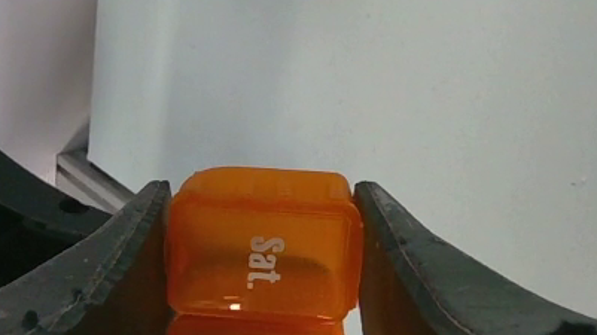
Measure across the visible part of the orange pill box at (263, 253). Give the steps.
Real span: about 3.1 cm
Opposite edges: (261, 318), (267, 169)
Apparent span = sqrt((267 - 261)^2 + (318 - 169)^2) = 149 px
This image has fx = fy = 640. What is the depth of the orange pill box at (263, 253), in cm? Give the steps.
Depth = focal length * real span / apparent span = 640 * 3.1 / 149 = 13.3 cm
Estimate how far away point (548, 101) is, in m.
0.313
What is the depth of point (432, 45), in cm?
35.1
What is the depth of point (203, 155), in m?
0.499
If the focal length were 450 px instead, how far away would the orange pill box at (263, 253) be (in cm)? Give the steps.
Depth = focal length * real span / apparent span = 450 * 3.1 / 149 = 9.4 cm
